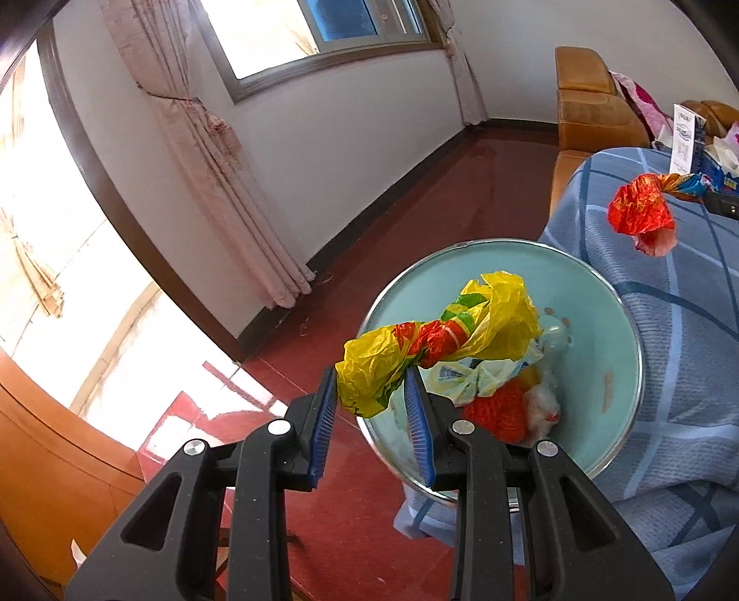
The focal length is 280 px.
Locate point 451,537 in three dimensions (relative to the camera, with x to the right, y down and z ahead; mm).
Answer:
(101, 290, 254)

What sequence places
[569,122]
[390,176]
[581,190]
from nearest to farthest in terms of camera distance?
[581,190] < [569,122] < [390,176]

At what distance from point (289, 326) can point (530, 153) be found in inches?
79.58

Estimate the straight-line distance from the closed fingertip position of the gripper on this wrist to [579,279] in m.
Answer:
0.204

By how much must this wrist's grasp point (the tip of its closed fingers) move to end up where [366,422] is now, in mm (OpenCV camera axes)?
(-2, 39, 37)

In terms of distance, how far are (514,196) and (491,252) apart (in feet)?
4.621

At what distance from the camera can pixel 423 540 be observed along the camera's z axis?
530 mm

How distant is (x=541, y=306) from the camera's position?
10.31 inches

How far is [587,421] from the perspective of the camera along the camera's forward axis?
7.24 inches

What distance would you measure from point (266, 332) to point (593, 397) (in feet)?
3.745

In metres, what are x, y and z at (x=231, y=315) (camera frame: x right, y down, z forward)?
(-0.532, 0.043, 1.002)

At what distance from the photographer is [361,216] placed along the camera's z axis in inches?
55.87

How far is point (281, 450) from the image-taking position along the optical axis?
0.070m

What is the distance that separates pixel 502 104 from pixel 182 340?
3011mm

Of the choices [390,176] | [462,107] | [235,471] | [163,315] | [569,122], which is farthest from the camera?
[462,107]

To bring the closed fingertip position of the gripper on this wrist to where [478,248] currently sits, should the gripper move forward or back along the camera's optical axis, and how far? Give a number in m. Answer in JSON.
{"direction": "forward", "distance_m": 0.120}

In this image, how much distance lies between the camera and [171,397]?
3.700ft

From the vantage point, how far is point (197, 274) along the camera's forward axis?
850 mm

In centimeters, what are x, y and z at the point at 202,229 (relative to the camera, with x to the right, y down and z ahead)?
(-55.4, -24.5, 80.7)

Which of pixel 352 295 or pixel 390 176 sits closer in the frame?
pixel 352 295

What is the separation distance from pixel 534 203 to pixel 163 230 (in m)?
1.656

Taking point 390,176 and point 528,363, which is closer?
point 528,363

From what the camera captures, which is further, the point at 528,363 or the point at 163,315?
the point at 163,315

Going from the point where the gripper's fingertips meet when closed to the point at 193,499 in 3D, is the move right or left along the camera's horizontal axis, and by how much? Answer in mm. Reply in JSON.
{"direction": "left", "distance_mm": 40}

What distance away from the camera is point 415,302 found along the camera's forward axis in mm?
257

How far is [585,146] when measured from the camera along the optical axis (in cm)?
73.7

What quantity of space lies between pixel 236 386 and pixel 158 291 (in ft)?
5.992
